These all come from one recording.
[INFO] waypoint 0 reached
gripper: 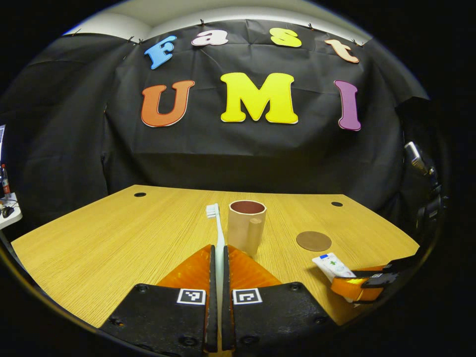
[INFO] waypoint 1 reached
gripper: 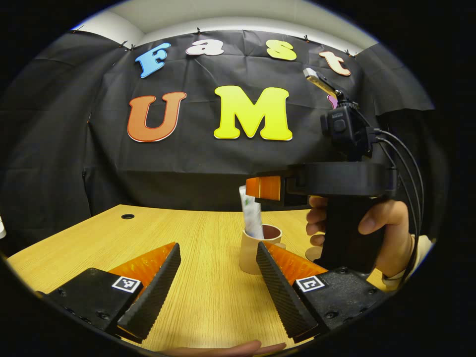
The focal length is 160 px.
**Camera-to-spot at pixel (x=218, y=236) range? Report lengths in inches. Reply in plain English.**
It's about 16.0 inches away.

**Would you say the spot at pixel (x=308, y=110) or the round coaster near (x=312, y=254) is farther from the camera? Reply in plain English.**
The spot at pixel (x=308, y=110) sits farther back.

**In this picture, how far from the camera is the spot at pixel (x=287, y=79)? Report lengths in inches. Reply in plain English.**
Looks like 25.4 inches.

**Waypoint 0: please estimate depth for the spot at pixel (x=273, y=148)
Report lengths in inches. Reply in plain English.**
That's 25.6 inches.

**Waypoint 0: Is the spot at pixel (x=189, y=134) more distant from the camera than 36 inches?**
nope

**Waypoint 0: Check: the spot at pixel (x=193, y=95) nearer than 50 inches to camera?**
yep

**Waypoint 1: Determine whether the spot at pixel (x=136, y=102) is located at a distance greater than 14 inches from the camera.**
yep

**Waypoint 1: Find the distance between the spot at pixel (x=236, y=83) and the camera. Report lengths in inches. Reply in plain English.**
About 24.6 inches from the camera.

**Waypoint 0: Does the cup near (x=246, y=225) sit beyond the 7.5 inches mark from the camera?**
yep

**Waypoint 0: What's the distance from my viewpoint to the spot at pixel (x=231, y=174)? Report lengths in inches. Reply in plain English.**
Somewhere near 27.3 inches.

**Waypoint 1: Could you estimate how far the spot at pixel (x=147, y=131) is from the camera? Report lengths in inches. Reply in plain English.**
That's 23.6 inches.

